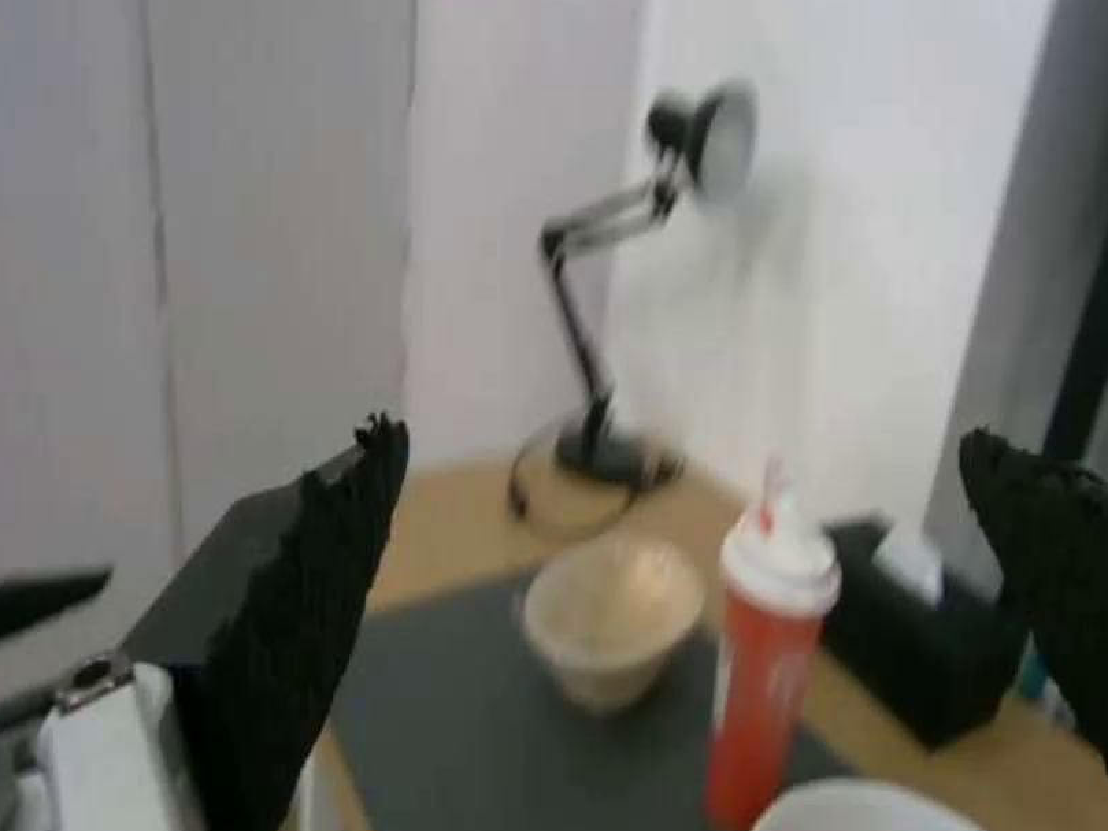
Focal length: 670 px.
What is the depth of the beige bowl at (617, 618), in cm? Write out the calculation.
Real size ≈ 15.0 cm
Endpoints: (558, 558), (663, 664)
Size in the image = √((663 − 558)² + (664 − 558)²) = 149 px
Distance = focal length × real size / size in the image = 670 × 15.0 / 149 = 67.4 cm
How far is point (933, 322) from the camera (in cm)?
82.1
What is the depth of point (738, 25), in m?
1.04
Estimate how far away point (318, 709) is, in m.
0.09
